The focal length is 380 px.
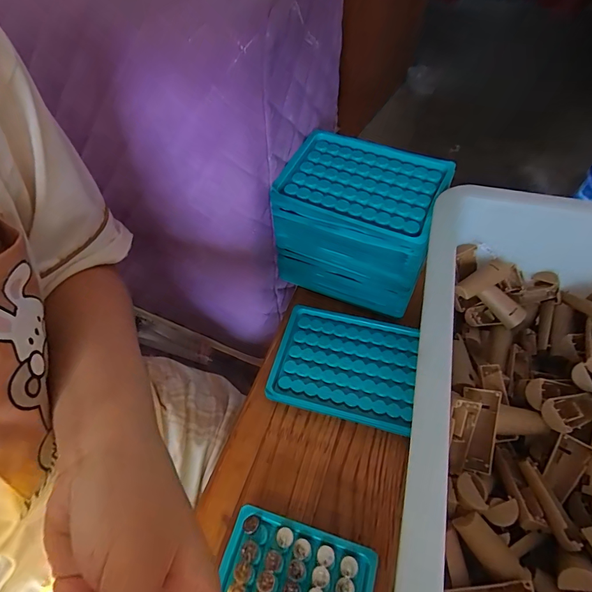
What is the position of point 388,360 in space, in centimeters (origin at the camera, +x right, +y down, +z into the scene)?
(8.0, 5.6, 33.4)

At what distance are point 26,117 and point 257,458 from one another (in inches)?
10.64

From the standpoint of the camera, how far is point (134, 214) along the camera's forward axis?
36.3cm

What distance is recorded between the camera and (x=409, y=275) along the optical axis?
312 mm

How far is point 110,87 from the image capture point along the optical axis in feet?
0.94

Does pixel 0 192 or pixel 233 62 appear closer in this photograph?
pixel 0 192

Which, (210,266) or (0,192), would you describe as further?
(210,266)

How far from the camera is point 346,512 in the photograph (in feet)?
0.91

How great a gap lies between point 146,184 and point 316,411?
245 mm

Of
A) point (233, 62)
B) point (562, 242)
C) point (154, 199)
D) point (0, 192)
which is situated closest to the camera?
point (0, 192)

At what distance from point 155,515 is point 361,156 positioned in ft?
0.99

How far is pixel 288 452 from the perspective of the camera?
307 mm

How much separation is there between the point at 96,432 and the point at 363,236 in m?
0.22

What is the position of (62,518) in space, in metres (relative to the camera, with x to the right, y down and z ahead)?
(-0.101, 0.096, 0.166)

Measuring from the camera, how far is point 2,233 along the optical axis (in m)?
0.21

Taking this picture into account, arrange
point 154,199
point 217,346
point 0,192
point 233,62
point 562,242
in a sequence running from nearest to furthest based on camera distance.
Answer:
1. point 0,192
2. point 233,62
3. point 562,242
4. point 154,199
5. point 217,346

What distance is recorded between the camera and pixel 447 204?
0.30 metres

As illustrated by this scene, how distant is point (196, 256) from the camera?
37.4cm

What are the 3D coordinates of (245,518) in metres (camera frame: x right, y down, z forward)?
(-0.034, 0.153, 0.264)

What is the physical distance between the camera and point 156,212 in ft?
1.17

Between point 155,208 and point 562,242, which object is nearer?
point 562,242

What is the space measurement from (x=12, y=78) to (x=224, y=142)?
128 mm
